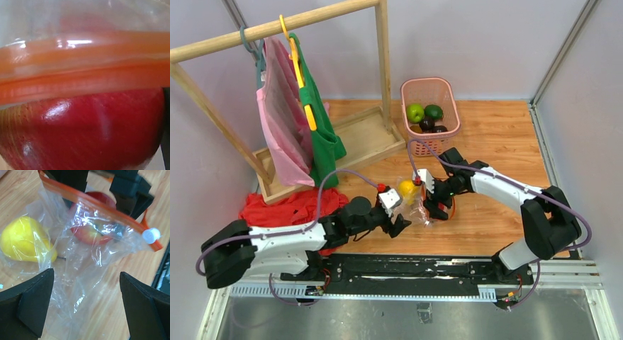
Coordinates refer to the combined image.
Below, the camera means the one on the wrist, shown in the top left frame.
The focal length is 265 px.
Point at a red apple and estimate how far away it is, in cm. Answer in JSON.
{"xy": [78, 148], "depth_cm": 9.4}
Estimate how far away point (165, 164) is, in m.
0.12
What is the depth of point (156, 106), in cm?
10.7
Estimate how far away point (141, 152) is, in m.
0.10
